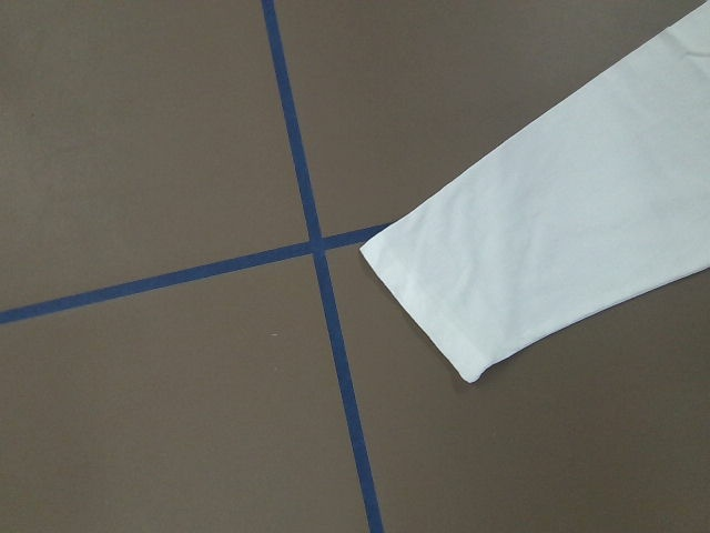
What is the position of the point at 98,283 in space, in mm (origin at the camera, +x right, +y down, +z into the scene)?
(-202, 11, 405)

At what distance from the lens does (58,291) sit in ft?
1.33

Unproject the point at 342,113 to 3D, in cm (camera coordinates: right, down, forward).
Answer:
(-1.1, -12.4, 41.2)

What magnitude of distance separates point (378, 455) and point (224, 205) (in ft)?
0.73

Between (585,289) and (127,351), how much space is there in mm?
352

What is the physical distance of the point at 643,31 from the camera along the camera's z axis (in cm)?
40.8

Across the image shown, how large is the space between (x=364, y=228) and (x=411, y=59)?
0.467 feet

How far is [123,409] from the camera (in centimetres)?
39.3

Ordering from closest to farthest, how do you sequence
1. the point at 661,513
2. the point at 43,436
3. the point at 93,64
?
the point at 661,513 → the point at 43,436 → the point at 93,64

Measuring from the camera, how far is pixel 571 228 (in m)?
0.39

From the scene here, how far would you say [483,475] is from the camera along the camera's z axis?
0.37m

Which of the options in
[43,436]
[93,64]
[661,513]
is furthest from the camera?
[93,64]

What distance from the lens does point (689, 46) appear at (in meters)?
0.40

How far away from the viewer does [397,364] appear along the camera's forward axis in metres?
0.39

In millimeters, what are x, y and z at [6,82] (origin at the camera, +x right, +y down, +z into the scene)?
(-293, -157, 430)

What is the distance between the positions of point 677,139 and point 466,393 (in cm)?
25.4

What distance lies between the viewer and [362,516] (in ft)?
1.23

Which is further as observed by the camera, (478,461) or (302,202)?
(302,202)

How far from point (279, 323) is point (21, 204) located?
23.2 centimetres

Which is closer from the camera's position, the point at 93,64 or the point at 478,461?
the point at 478,461

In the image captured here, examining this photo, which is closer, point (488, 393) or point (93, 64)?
point (488, 393)

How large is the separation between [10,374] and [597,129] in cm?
49.5

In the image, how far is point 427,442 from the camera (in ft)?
1.24
